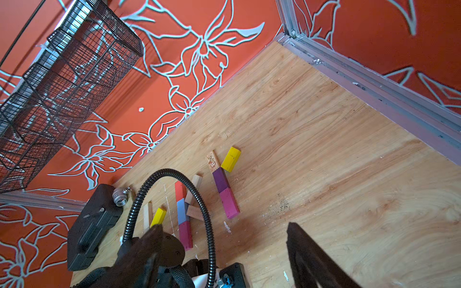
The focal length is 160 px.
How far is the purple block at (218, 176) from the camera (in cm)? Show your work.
Real span ≈ 5.6 cm
Endpoints: (216, 169), (224, 189)
Span in the image = √((224 − 216)² + (189 − 169)²) = 22 px
Depth = focal length × real span / span in the image = 160 × 5.6 / 22 = 40.7 cm
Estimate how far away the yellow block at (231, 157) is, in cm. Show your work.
Real span ≈ 6.0 cm
Endpoints: (225, 169), (236, 149)
Span in the image = √((236 − 225)² + (169 − 149)²) = 23 px
Depth = focal length × real span / span in the image = 160 × 6.0 / 23 = 41.7 cm
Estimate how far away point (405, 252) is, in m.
0.22
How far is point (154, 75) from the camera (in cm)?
54.7
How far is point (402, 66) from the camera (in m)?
0.31
